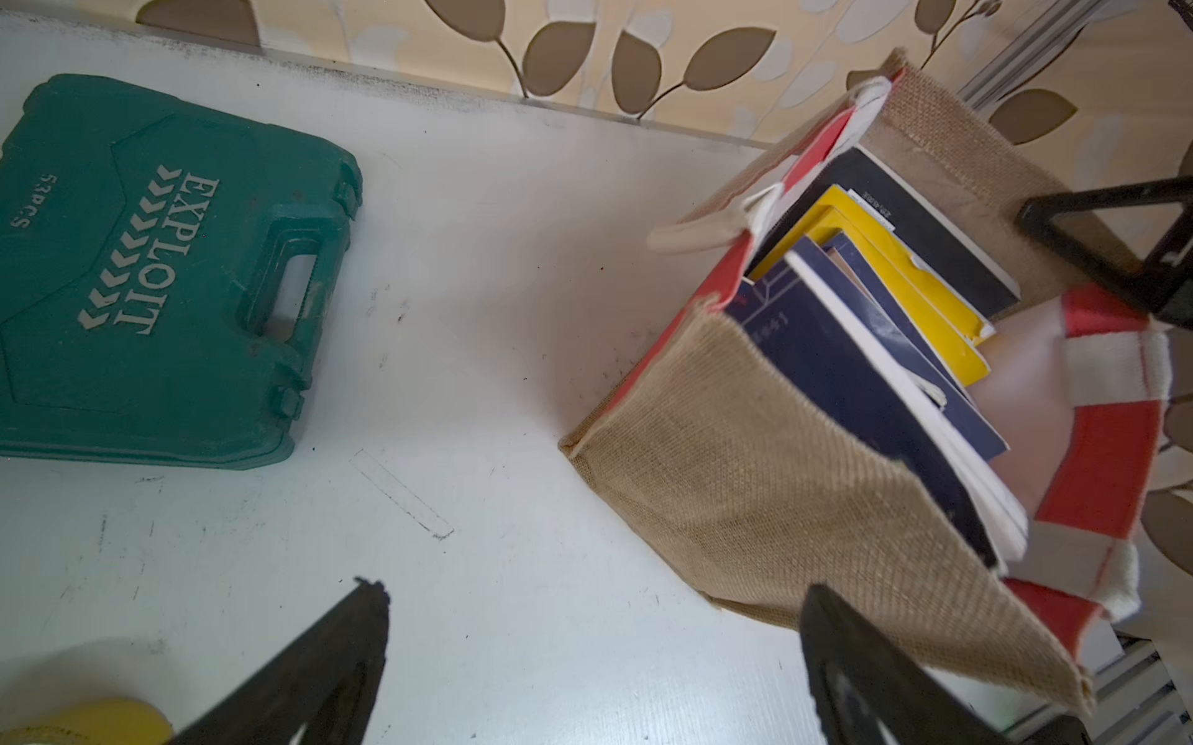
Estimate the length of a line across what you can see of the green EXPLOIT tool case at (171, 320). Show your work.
True size ≈ 25.1 cm
Endpoints: (163, 463), (185, 101)
Size in pixels = √((185 - 163)² + (463 - 101)²) = 363 px
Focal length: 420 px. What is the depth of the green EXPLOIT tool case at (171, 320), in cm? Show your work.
Depth = focal length × true size / size in pixels = 420 × 25.1 / 363 = 29.0 cm
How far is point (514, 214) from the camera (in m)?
0.440
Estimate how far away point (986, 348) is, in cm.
26.1
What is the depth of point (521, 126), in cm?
49.0
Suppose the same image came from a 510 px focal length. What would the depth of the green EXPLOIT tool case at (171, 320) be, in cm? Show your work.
Depth = focal length × true size / size in pixels = 510 × 25.1 / 363 = 35.3 cm
